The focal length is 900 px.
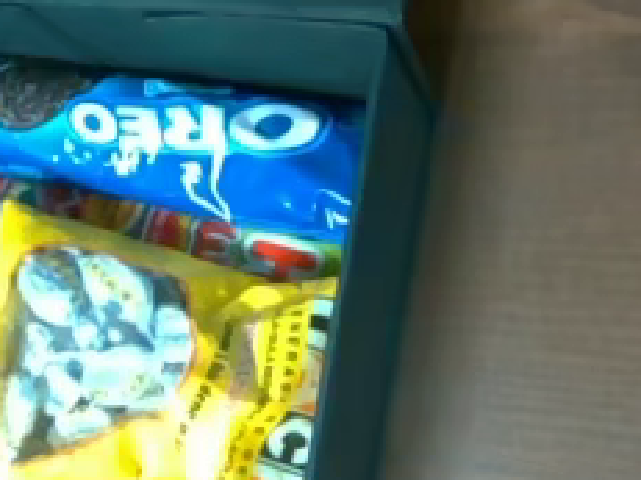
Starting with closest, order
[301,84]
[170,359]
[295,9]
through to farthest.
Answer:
[295,9] → [170,359] → [301,84]

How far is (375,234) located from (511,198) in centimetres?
6.8

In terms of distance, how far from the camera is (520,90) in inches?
12.59

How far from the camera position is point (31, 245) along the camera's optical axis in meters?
0.297

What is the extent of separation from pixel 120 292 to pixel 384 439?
10.4cm

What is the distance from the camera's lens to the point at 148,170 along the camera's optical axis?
1.003 ft

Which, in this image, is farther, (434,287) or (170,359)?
(434,287)

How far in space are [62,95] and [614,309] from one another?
0.658 ft

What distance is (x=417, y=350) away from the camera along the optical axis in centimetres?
31.5

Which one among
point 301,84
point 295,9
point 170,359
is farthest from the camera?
point 301,84

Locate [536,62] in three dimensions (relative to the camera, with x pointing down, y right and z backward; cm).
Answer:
(-6.0, 7.4, -31.9)

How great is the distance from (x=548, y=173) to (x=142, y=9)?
14.3cm

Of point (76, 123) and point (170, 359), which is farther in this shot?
point (76, 123)

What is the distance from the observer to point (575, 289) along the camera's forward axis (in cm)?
30.4

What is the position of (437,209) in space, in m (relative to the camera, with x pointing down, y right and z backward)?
(-0.010, 0.041, -0.321)

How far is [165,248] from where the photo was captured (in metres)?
0.300

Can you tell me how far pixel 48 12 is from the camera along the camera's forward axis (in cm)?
28.5

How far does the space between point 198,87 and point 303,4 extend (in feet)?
0.218

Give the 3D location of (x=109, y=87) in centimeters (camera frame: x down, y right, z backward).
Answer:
(-5.2, -7.2, -31.2)

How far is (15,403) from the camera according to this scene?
0.939ft

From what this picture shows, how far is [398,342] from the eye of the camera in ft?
1.022

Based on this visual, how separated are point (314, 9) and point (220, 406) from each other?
11.3 centimetres
